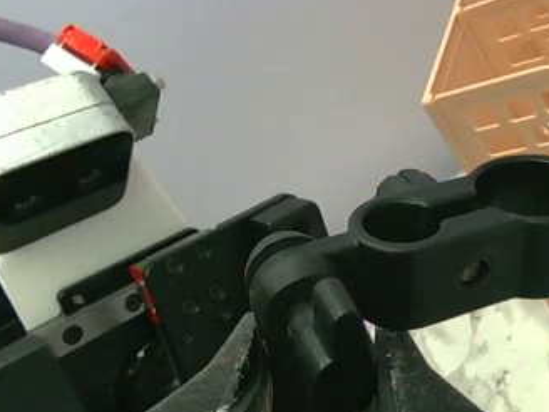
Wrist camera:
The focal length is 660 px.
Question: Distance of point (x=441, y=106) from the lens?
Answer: I'd estimate 34.5 centimetres.

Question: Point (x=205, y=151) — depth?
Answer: 71.0 centimetres or so.

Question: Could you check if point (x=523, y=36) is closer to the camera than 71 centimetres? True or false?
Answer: True

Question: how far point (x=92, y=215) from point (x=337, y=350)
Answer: Just about 11.5 centimetres.

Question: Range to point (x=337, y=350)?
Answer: Point (x=337, y=350) sits about 11.2 centimetres away.

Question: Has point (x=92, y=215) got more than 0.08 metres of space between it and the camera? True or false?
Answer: True

